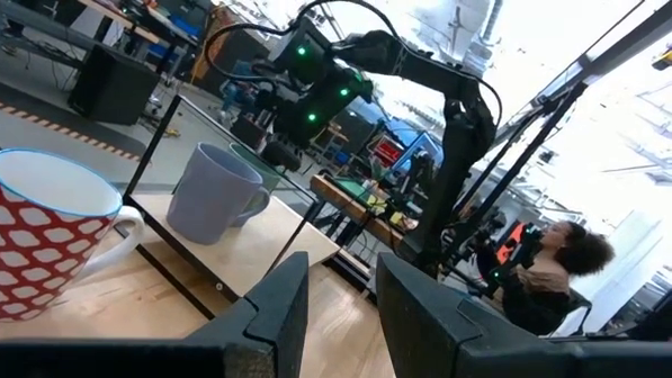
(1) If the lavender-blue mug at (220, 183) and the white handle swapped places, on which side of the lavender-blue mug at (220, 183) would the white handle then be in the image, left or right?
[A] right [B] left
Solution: [A]
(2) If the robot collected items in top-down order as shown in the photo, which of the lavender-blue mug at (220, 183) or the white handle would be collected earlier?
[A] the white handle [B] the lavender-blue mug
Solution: [B]
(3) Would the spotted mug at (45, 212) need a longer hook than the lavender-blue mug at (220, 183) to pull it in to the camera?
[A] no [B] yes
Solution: [A]
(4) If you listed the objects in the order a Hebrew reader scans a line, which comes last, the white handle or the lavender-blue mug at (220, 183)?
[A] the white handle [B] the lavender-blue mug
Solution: [A]
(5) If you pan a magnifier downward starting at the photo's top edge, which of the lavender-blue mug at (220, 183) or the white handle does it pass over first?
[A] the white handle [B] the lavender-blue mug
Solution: [B]
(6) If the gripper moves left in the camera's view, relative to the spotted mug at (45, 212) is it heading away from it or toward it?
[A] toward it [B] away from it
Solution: [A]
